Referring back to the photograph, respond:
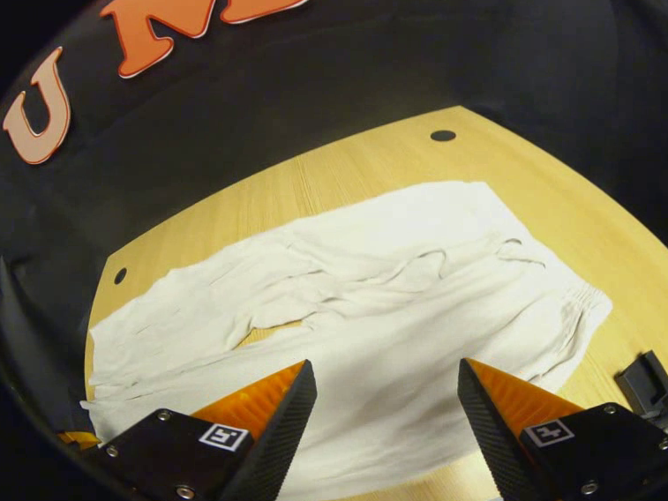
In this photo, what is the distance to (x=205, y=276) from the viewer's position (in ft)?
1.502

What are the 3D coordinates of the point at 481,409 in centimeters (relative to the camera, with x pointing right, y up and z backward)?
(5.9, -7.8, -9.0)

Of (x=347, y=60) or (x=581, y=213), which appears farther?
(x=347, y=60)

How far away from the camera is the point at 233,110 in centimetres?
52.1

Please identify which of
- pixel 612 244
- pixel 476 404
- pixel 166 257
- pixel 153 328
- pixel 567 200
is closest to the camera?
pixel 476 404

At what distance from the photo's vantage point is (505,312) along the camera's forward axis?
9.99 inches

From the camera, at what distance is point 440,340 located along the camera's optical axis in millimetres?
259

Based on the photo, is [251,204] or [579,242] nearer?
[579,242]

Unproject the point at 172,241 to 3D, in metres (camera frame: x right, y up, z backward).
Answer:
(-0.381, 0.022, -0.583)

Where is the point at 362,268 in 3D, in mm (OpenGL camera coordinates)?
(35, -26, -354)

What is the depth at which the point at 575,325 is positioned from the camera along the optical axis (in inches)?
7.78

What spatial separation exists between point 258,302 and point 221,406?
0.917 ft

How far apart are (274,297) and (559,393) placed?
0.364 metres

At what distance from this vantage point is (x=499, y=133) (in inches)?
19.92

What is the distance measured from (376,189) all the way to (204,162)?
0.412m

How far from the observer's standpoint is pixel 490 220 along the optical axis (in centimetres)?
34.3

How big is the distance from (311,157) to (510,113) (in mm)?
585

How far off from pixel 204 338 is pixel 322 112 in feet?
1.861

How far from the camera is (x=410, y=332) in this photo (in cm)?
27.6

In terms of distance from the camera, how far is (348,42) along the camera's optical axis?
455 millimetres

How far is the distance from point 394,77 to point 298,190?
38.9cm

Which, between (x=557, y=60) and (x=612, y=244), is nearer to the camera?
(x=612, y=244)

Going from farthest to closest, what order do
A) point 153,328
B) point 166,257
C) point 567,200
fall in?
point 166,257, point 153,328, point 567,200
